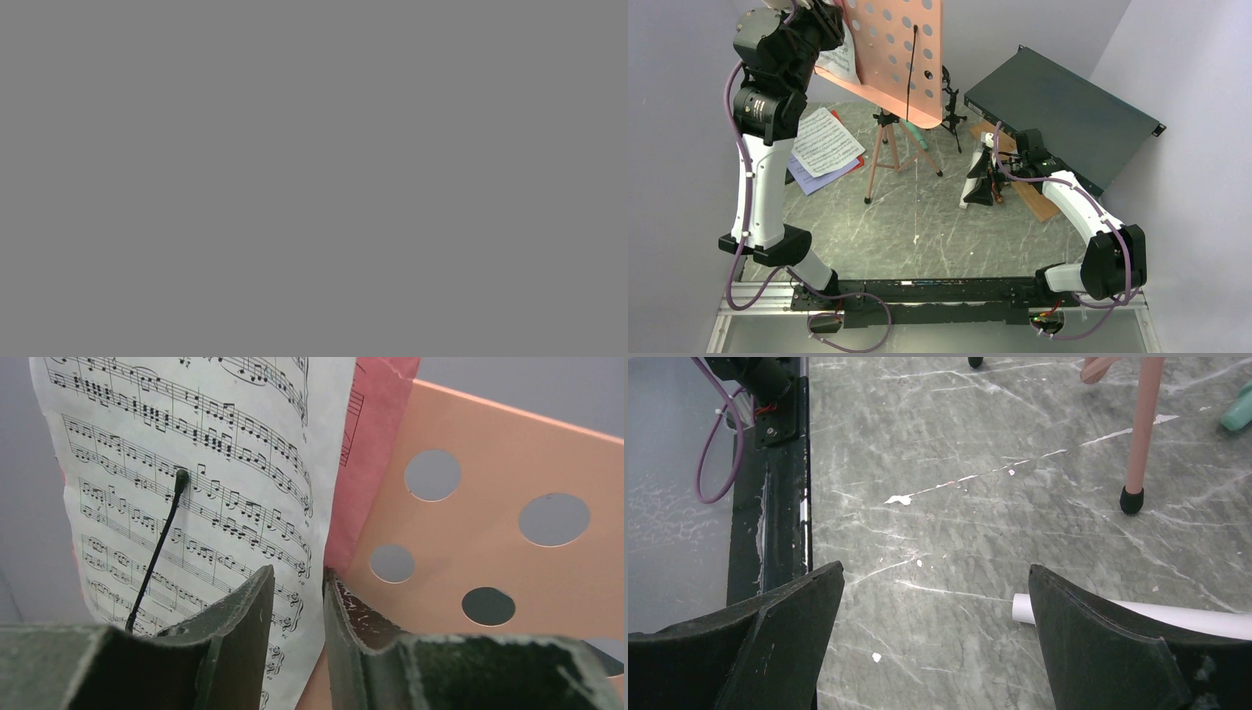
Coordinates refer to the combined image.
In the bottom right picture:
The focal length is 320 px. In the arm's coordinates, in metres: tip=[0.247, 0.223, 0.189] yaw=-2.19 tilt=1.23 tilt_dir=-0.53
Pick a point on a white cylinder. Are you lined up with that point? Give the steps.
White cylinder: at (1195, 620)
Going straight down, the gripper lands at: (988, 611)
Offset right in the picture ≈ 0.162 m
Offset up in the picture ≈ -0.015 m
Picture right, in the arm's axes = (cos(yaw), sin(yaw)) = (cos(-2.19), sin(-2.19)) = (-0.580, -0.814)
Picture up, in the arm's axes = (-sin(yaw), cos(yaw)) = (0.814, -0.580)
Move = offset right × picture right + offset up × picture up = 0.162 × (-0.580, -0.814) + (-0.015) × (0.814, -0.580) = (-0.106, -0.123) m
Goal = tip + move = (0.247, 0.223) + (-0.106, -0.123) = (0.141, 0.100) m
Distance to move = √((-0.106)² + (-0.123)²) = 0.162 m
Lined up (within 0.02 m)? 0.162 ≥ 0.02, so no
